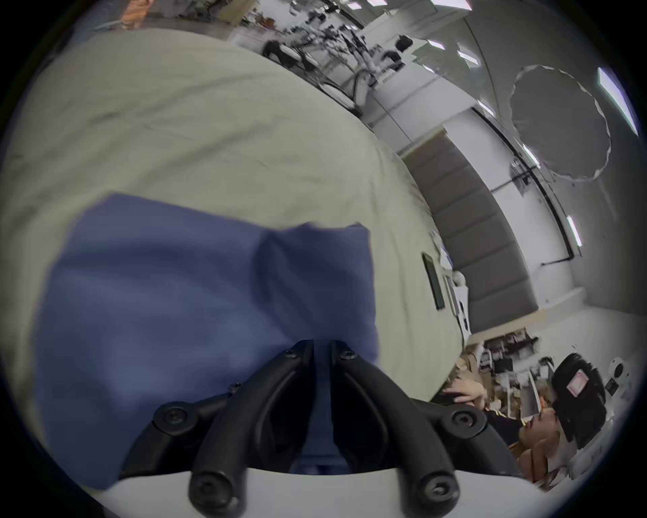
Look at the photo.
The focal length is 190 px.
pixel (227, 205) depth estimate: 15.3 cm
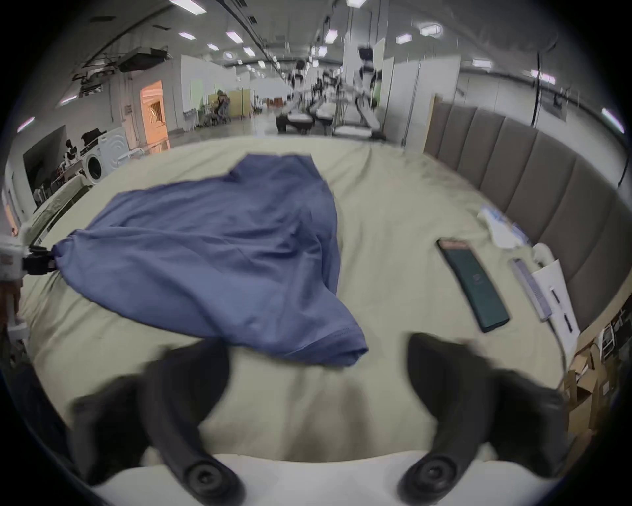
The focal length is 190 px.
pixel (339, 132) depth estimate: 208.2 cm
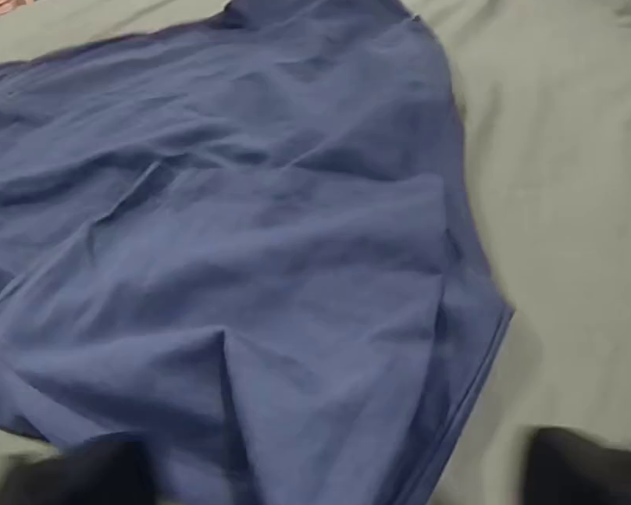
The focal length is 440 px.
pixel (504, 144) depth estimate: 26.6 cm
